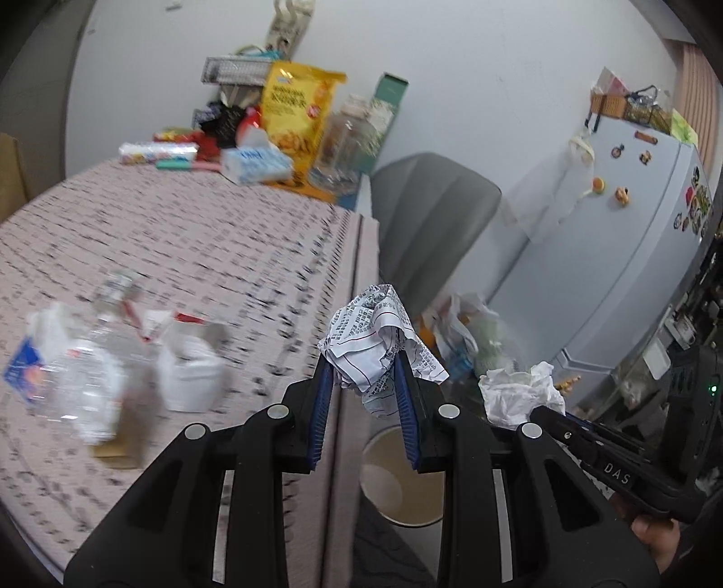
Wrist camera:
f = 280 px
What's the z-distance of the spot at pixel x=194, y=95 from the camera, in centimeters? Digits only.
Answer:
74.9
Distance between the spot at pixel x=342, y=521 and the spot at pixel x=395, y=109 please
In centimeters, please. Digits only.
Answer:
96.2
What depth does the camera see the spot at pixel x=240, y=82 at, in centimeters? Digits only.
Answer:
63.5
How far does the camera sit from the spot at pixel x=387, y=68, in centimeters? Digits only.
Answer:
71.9
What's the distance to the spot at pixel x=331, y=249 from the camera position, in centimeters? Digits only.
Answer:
40.5
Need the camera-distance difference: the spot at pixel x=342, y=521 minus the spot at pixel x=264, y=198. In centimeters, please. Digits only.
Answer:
-32.8
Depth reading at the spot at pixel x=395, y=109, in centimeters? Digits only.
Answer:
74.9
